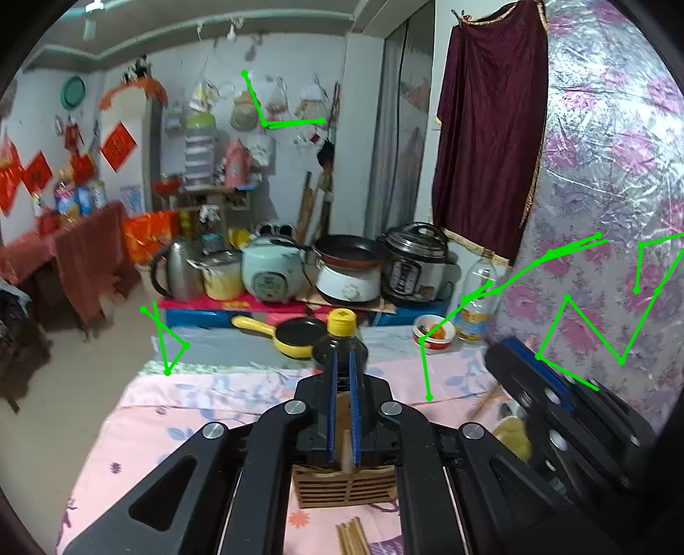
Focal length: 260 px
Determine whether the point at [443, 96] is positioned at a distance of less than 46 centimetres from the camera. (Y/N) N.
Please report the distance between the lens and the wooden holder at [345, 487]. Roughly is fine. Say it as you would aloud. Twenty-seven centimetres.
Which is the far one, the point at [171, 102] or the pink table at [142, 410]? The point at [171, 102].
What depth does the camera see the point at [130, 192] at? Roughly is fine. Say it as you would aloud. One hundred fifty-three centimetres.
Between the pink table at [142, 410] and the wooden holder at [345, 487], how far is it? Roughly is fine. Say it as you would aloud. Forty-four centimetres.
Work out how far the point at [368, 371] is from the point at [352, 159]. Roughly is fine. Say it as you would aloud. One hundred eighty-seven centimetres.
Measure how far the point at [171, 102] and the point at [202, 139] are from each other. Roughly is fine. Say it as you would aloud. Seventy-three centimetres.
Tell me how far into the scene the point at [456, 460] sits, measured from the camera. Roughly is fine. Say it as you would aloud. Six centimetres.
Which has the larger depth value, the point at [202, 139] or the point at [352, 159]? The point at [352, 159].
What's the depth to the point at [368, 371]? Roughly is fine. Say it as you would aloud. Fifty-eight centimetres.
